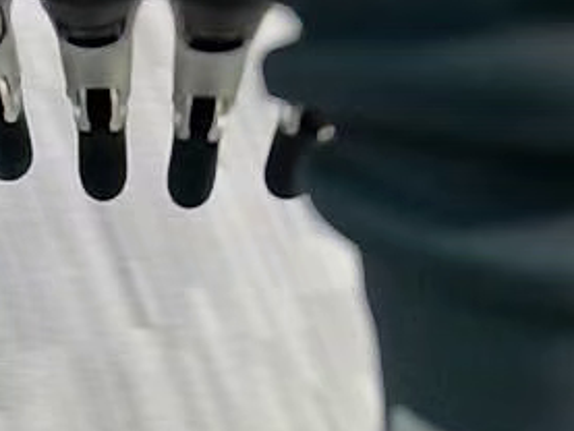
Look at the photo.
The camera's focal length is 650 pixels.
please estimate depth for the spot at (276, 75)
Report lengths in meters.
0.106 m
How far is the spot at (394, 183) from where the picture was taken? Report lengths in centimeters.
10.7 cm
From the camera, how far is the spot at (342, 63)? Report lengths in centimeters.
9.8 cm
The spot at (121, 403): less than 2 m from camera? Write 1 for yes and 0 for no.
1
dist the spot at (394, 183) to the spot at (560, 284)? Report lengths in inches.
1.1 in
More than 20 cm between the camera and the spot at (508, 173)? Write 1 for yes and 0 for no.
0
